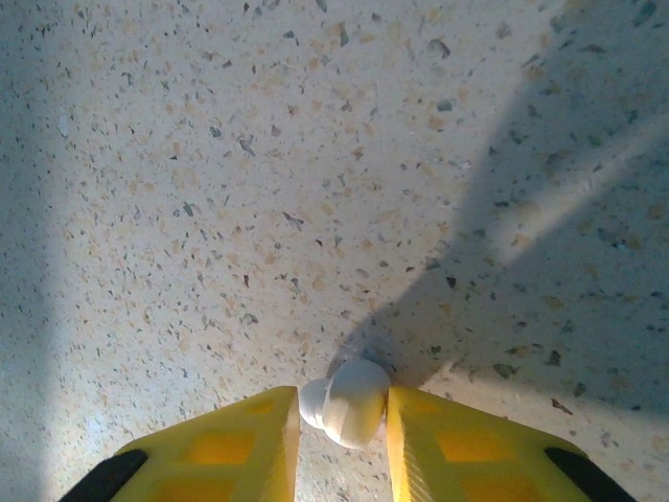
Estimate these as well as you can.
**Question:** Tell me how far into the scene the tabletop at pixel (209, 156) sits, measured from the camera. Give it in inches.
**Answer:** That's 4.6 inches.

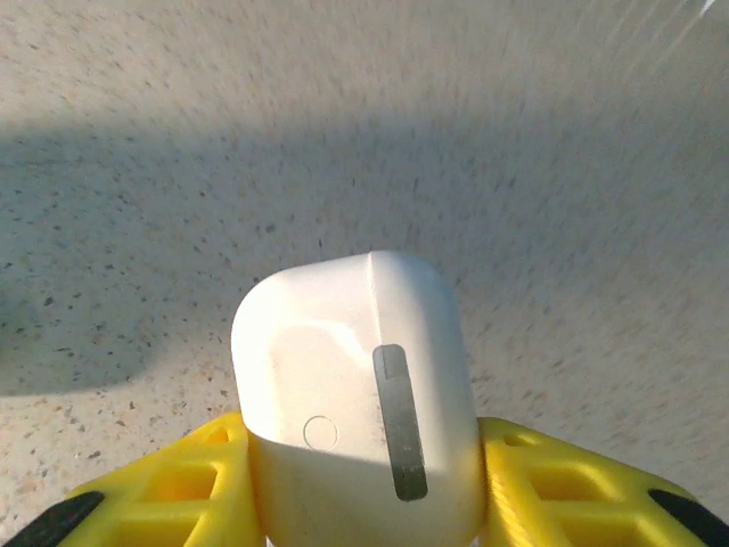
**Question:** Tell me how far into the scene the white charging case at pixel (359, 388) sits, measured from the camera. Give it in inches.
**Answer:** That's 3.0 inches.

